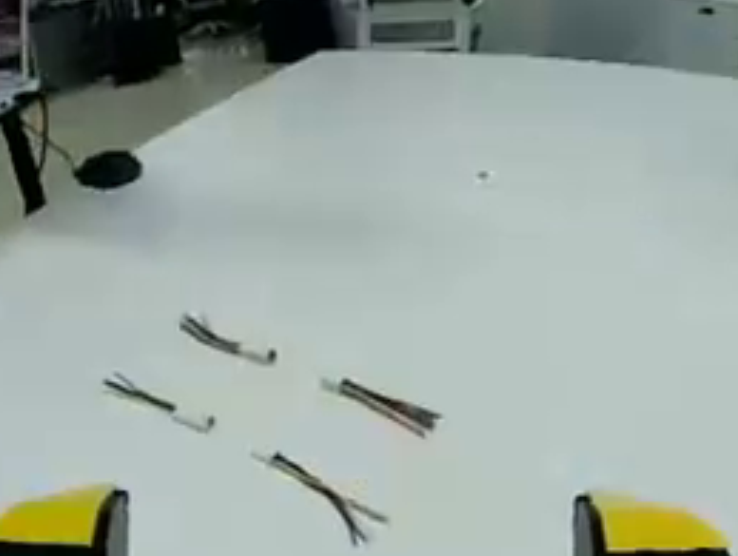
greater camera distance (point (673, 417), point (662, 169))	point (662, 169)
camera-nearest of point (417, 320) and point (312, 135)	point (417, 320)
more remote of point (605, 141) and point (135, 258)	point (605, 141)
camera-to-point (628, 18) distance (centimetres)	231.2
